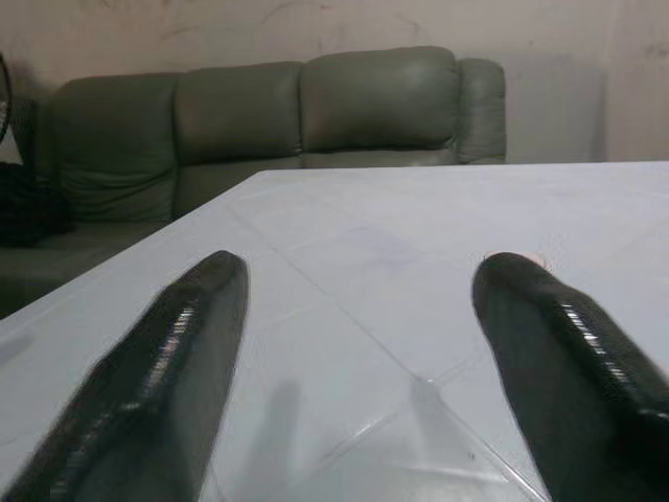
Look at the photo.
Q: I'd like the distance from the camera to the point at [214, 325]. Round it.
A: I'd say 7 centimetres.
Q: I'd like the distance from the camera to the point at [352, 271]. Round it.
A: I'd say 36 centimetres.
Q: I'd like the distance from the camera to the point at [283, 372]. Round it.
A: I'd say 24 centimetres.
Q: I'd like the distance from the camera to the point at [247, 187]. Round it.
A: I'd say 69 centimetres.
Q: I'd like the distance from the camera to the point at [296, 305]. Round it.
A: I'd say 31 centimetres.
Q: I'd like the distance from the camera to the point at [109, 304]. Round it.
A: I'd say 33 centimetres.
